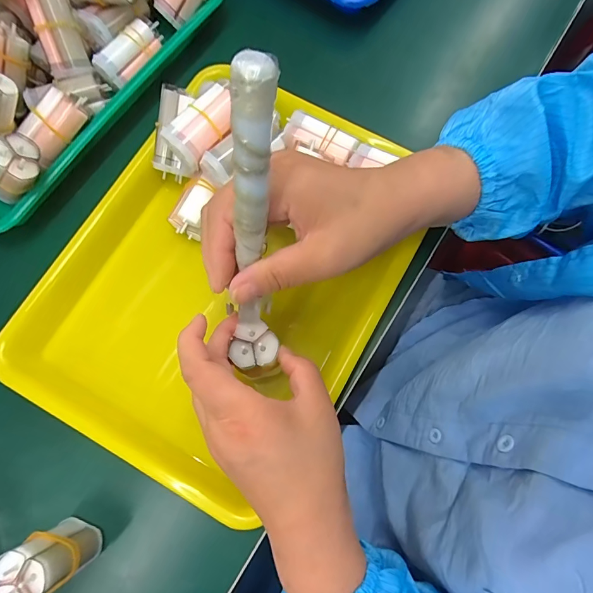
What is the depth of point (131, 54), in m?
0.327
